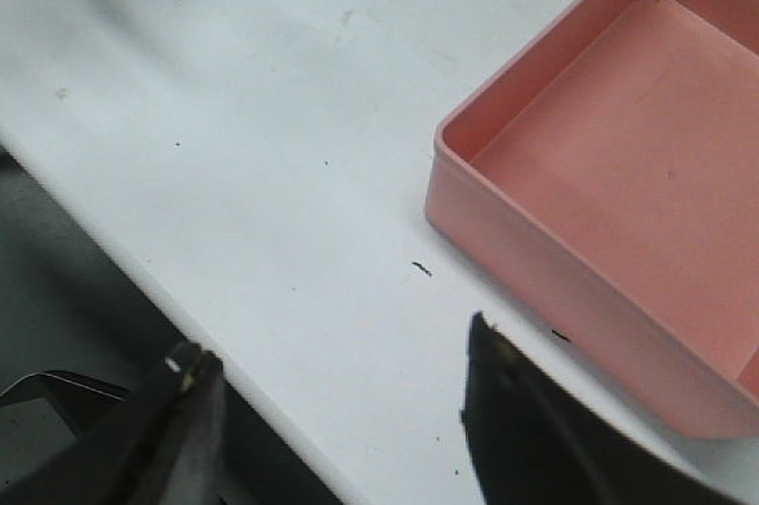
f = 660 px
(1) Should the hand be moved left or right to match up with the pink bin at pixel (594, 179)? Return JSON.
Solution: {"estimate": "right"}
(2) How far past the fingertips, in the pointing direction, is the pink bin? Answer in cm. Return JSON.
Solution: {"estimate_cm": 35.2}
